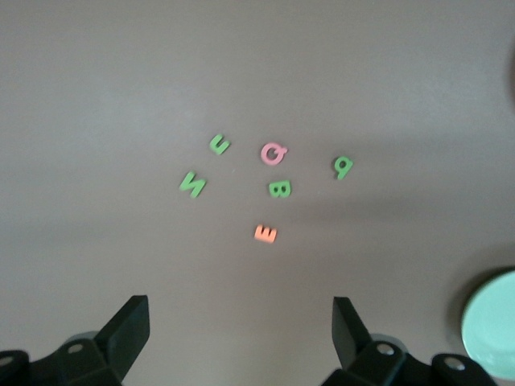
[request] camera view, up or down, to get the fingers pointed at the pink Q-shaped letter @ (279, 150)
[reply] Up, in its own frame.
[request] Forward distance along the gripper's pointing direction, fingertips to the pink Q-shaped letter @ (279, 150)?
[reply] About 31.4 cm.
[request] Left or right: where is the pink Q-shaped letter @ (279, 150) relative to the jaws?
[reply] Right, judging by the image.
